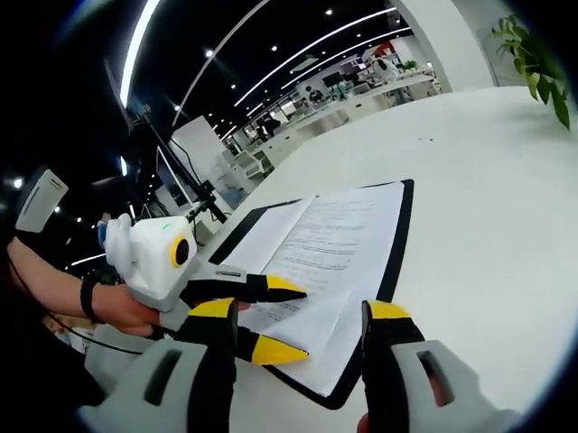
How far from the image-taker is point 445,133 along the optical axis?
30.4 centimetres

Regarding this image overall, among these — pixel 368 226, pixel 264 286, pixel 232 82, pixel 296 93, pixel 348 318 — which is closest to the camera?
pixel 348 318

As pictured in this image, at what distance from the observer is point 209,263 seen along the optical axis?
19.7cm

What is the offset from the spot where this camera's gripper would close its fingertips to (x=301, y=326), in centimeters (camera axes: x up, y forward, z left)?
(-4.6, 4.9, -0.1)

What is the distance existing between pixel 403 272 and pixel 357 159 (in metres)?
0.36

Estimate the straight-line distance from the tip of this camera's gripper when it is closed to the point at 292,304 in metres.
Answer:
0.09

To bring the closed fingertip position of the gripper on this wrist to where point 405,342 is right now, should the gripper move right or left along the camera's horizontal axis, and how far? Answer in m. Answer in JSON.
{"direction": "right", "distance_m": 0.037}

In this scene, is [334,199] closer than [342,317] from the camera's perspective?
No

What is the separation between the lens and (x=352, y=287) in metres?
0.18

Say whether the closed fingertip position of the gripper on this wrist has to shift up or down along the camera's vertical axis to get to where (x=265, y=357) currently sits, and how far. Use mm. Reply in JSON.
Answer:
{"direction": "down", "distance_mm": 50}

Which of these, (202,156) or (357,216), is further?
(202,156)

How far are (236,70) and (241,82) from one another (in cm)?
62.2

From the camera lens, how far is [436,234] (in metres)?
0.17

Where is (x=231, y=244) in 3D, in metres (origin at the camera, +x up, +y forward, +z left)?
(-0.063, 0.491, 0.174)

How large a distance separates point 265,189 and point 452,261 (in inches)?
26.37

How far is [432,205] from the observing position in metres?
0.20

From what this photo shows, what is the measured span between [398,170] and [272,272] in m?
0.29

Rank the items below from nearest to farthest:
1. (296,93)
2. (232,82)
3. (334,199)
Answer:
(334,199) < (232,82) < (296,93)

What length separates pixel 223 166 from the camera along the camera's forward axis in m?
3.77

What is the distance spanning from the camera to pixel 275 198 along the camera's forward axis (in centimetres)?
56.8

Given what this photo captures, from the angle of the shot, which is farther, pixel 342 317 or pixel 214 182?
pixel 214 182

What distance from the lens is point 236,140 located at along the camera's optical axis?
5.02 meters

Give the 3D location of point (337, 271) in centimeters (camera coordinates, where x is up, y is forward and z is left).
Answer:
(-5.9, 21.1, -4.7)

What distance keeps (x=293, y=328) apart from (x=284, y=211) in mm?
299

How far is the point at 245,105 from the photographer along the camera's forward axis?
15.860 feet

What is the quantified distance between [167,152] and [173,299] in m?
0.73

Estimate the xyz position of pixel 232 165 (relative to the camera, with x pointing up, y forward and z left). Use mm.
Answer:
(1099, 3546, 1269)
